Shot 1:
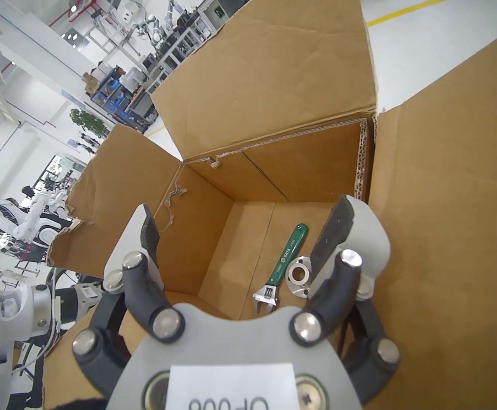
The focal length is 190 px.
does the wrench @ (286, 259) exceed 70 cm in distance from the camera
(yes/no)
no
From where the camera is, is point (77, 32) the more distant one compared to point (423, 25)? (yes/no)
yes
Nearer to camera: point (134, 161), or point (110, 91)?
point (134, 161)
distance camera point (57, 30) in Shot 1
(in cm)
approximately 431.1 cm
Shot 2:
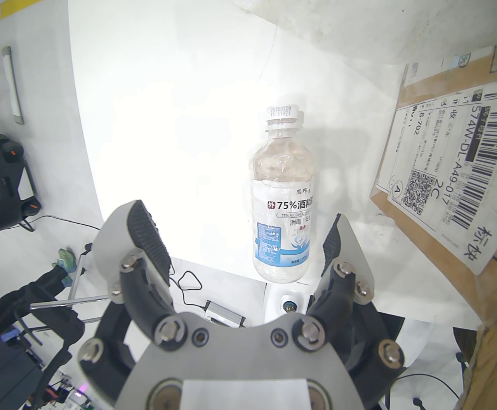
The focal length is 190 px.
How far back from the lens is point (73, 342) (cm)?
approximately 104.3 cm
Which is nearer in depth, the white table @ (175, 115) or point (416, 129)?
point (416, 129)
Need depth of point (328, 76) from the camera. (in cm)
approximately 17.2 cm
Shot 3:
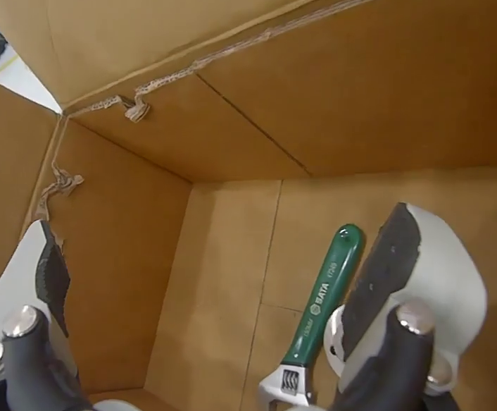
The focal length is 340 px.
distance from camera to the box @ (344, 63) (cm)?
approximately 15.2 cm
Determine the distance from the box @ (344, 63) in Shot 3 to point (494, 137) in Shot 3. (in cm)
approximately 9.8 cm
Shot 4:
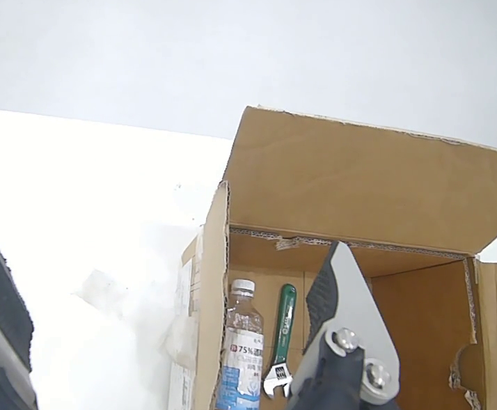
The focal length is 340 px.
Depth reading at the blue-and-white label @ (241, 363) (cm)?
approximately 38.9 cm
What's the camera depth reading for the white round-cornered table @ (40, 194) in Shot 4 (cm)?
approximately 42.1 cm
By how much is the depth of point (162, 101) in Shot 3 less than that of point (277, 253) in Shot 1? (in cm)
10.4 cm
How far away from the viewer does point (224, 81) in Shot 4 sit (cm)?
approximately 136.0 cm
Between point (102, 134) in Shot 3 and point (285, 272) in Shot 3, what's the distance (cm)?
approximately 19.3 cm
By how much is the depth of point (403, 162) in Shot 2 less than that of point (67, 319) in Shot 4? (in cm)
23.8 cm
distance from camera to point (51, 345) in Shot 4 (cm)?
approximately 36.5 cm
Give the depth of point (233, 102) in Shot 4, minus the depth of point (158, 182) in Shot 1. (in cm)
102.1 cm
